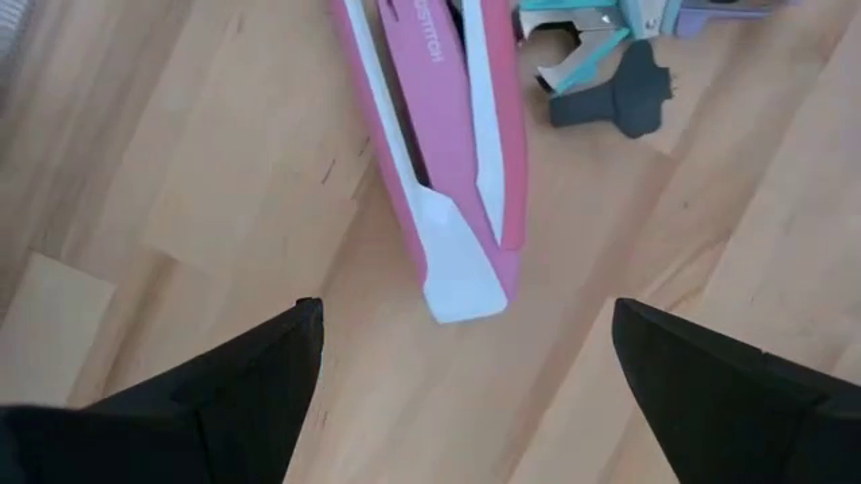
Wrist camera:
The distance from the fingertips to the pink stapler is 9.0 cm.
